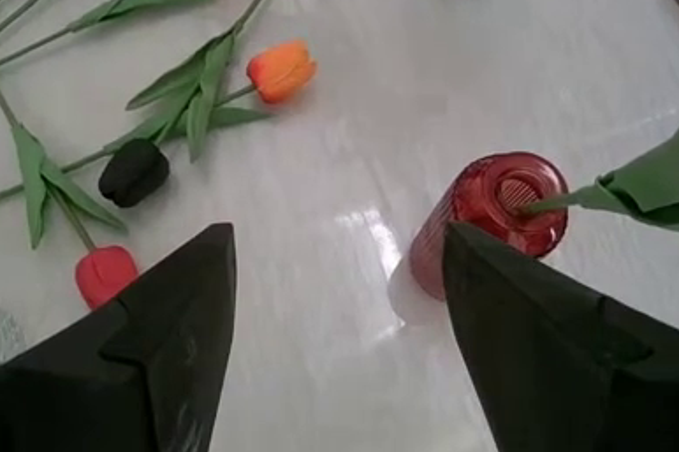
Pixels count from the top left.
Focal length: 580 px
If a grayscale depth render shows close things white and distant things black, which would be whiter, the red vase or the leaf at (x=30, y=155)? The red vase.
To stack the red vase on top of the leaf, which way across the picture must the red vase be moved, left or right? Left.
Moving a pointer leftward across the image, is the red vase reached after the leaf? No.
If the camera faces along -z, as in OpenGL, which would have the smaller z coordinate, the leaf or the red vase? The leaf.
